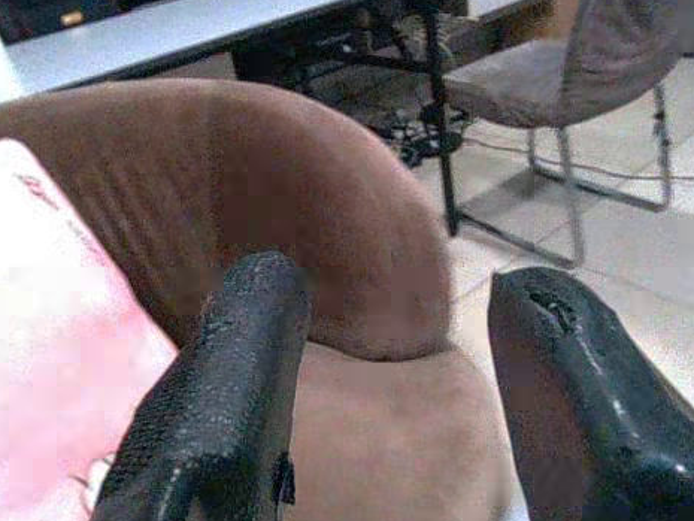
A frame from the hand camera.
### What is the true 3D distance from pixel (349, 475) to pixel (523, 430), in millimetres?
Around 582 millimetres

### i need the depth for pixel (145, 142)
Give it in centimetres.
Around 80.2 centimetres

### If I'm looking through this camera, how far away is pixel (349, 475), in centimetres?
Around 63.1 centimetres

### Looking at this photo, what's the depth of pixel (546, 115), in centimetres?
Around 131.8 centimetres

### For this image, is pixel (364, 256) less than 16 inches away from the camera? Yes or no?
No

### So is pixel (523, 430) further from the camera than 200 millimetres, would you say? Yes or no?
No

